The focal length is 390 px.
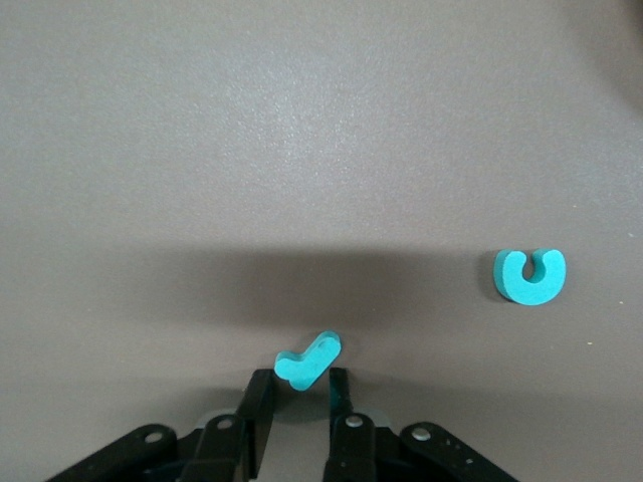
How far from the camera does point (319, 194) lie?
0.487 ft

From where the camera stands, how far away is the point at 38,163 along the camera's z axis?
144 millimetres

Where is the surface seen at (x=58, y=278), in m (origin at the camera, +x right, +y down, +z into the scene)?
(-0.103, 0.013, 0.149)

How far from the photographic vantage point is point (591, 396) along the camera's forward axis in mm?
159

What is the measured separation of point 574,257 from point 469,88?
7.8 centimetres

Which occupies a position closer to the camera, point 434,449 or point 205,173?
point 434,449

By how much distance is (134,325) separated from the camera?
152mm

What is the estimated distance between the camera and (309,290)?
6.00 inches

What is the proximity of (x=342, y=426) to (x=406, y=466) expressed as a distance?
0.021 m

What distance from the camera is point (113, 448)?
104 millimetres

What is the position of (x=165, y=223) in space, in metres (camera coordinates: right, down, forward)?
(-0.061, -0.008, 0.148)

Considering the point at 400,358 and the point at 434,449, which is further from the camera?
the point at 400,358

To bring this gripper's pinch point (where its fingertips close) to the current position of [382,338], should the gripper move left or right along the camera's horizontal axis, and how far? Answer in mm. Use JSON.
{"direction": "right", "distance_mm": 33}

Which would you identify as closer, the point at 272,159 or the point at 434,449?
the point at 434,449

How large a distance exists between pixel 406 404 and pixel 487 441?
0.126 ft

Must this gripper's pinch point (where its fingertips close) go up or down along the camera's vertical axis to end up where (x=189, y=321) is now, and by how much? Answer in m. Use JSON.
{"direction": "up", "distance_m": 0.032}

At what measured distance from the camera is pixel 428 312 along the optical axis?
154 mm

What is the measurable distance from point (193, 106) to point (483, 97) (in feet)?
0.357

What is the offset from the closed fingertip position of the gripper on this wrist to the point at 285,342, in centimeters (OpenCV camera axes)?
(-0.5, -2.4, -1.0)

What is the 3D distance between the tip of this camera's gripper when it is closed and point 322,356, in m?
0.028

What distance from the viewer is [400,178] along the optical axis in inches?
5.85

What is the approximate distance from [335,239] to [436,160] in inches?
1.93

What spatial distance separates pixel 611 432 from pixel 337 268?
5.28 inches

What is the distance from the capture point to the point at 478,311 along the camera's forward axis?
15.5 cm

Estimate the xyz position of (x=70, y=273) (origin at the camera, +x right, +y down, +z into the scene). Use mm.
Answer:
(-98, 11, 149)
